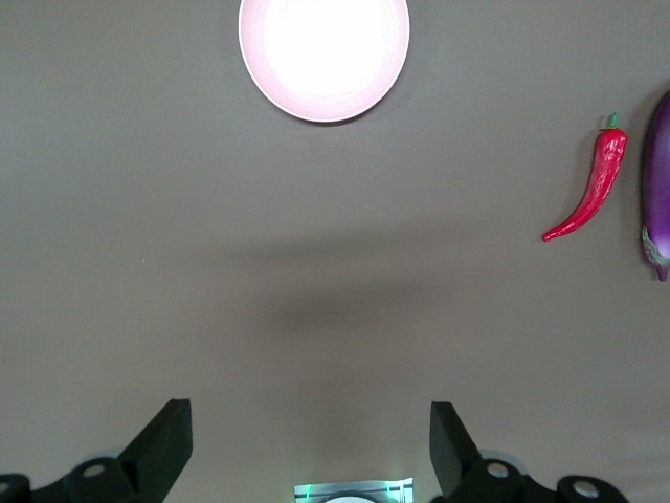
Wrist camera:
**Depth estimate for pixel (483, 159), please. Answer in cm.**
Approx. 52.5 centimeters

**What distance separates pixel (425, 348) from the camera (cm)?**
Approx. 59.4 centimeters

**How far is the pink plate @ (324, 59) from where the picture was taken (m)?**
Approx. 0.488 meters

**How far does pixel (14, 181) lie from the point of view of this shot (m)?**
Approx. 0.532 meters

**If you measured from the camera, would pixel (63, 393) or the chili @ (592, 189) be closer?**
The chili @ (592, 189)

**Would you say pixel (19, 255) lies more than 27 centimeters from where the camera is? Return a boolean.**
True

